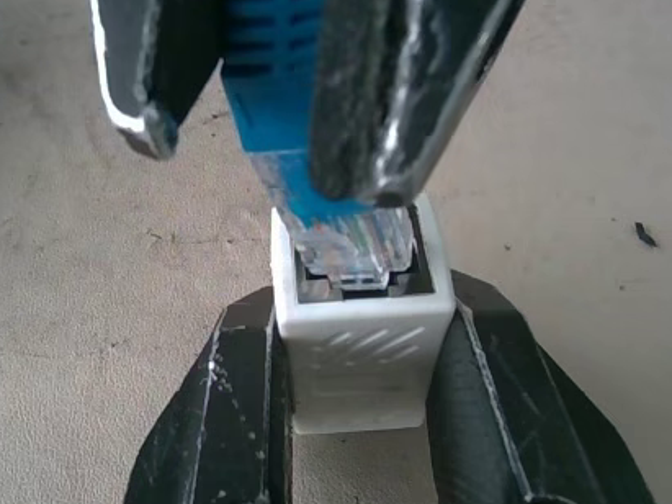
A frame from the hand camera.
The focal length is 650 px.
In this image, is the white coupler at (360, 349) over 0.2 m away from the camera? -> no
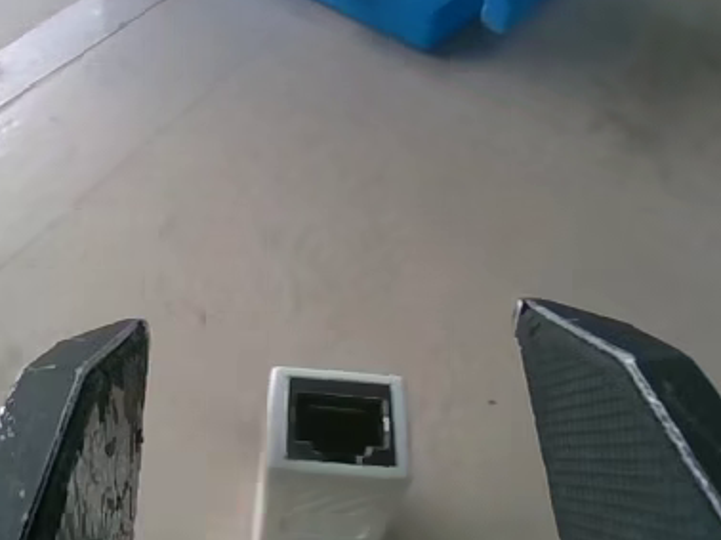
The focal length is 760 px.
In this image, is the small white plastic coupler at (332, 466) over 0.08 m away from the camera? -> yes
